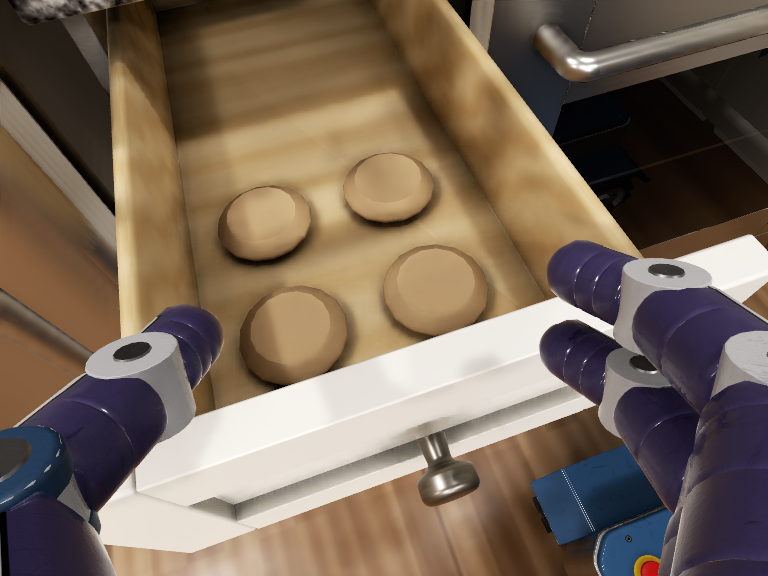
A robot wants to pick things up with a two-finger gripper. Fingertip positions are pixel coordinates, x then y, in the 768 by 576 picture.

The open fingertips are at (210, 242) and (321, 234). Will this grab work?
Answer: No

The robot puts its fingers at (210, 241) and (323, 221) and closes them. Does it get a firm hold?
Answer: No

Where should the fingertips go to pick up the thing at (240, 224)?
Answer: [[283, 273], [285, 186]]

